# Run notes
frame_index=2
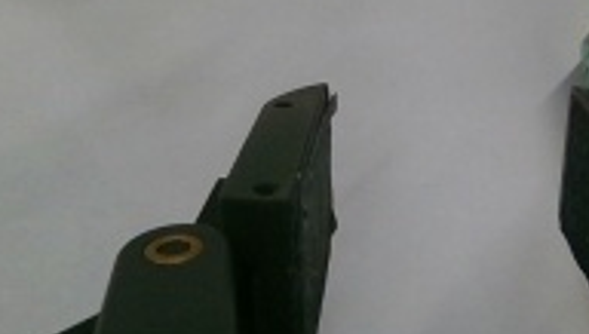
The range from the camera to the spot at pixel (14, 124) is 0.143 m.
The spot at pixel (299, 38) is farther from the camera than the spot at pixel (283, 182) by 0.081 m.
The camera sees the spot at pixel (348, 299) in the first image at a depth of 0.143 m.
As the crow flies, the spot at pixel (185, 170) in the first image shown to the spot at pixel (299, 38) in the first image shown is 0.043 m.
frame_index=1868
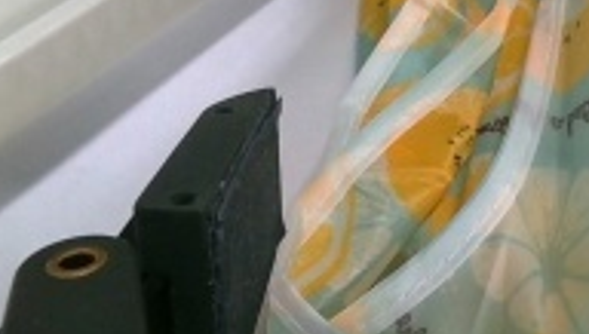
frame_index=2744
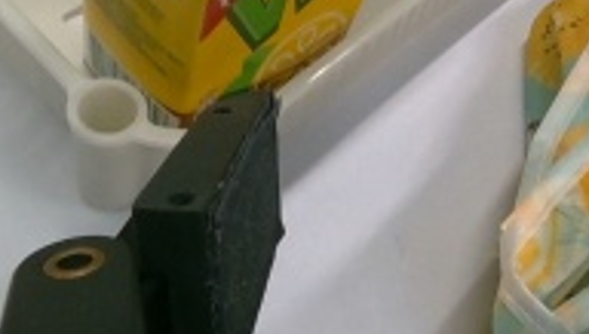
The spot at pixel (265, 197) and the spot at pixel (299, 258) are 0.093 m apart.
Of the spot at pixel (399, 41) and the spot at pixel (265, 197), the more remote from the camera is the spot at pixel (399, 41).
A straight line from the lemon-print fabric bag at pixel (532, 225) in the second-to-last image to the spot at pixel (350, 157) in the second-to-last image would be 0.040 m long.
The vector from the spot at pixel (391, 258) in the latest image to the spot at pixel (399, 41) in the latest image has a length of 0.074 m.
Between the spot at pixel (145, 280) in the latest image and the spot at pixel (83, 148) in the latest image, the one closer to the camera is the spot at pixel (145, 280) in the latest image.
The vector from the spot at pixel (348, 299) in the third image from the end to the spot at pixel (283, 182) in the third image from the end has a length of 0.069 m.
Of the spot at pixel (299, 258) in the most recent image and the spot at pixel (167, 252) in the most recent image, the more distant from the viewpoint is the spot at pixel (299, 258) in the most recent image.
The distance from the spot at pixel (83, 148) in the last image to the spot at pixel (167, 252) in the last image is 0.081 m.
